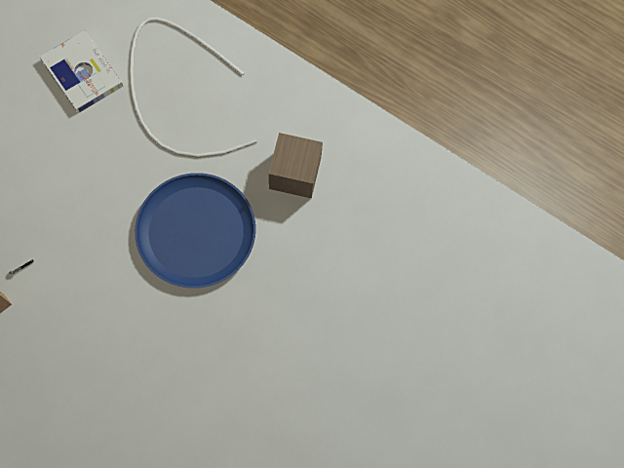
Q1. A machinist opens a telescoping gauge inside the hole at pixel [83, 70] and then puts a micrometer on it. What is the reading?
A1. 0.02 metres

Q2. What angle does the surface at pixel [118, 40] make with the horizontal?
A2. 0°

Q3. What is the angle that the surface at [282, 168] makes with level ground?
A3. 0°

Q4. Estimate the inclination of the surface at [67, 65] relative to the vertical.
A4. 90°

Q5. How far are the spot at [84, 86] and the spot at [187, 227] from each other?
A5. 0.21 metres

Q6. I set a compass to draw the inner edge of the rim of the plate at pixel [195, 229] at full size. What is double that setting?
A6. 0.13 metres

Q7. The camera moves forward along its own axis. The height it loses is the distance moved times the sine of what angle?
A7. 73°

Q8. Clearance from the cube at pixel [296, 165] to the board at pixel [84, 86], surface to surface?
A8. 0.20 metres

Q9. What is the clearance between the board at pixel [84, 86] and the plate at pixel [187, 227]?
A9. 0.13 metres

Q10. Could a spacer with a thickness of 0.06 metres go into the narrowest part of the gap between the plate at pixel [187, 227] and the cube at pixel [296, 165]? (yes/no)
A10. no

